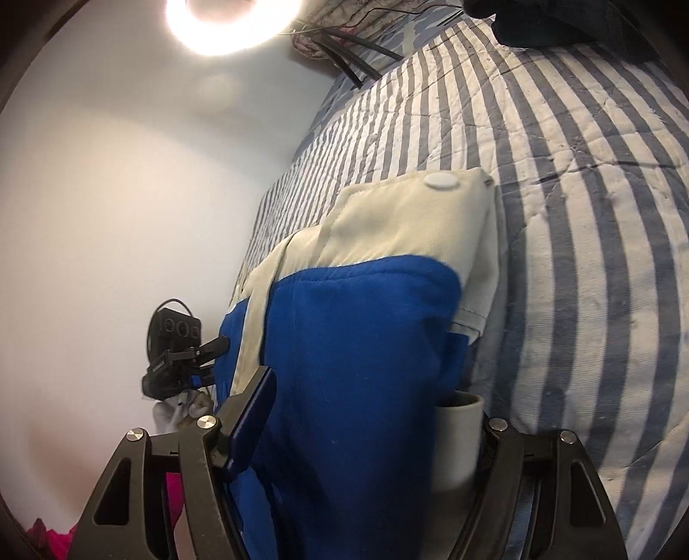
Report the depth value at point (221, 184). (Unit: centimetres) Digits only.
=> 54.9
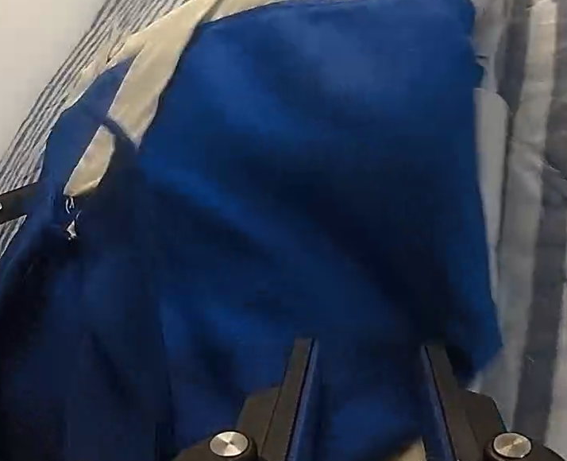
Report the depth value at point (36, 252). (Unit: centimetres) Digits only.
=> 19.8
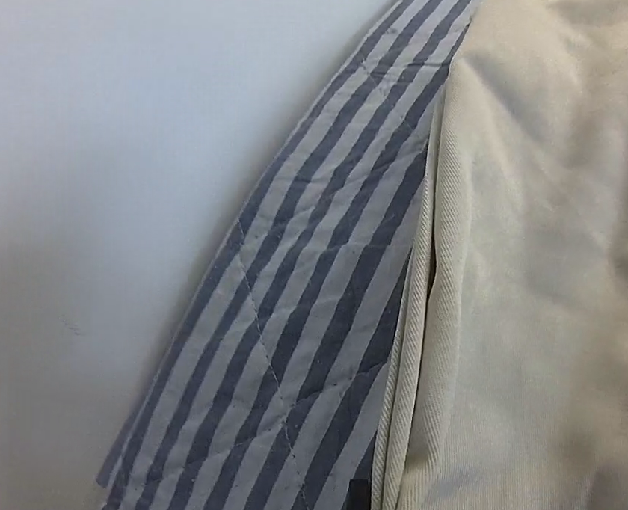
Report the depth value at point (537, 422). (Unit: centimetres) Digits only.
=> 15.4
